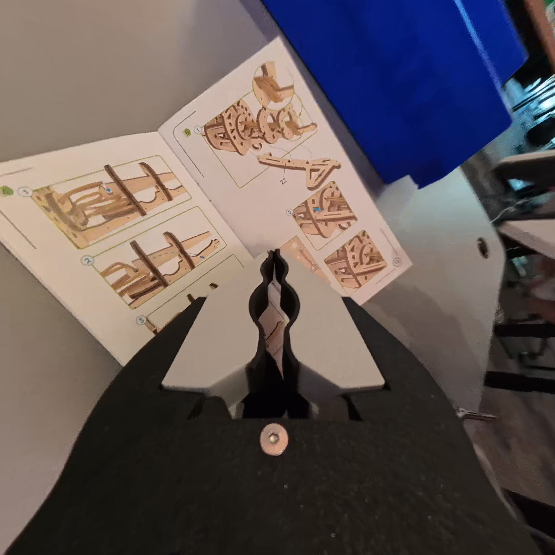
camera range to the open instruction booklet seen at (x=156, y=228): 127 mm
the surface at (x=30, y=223) distance from viewpoint: 101 mm
nearer item, the surface at (x=440, y=275) vs the blue bin seen at (x=390, y=84): the blue bin seen at (x=390, y=84)
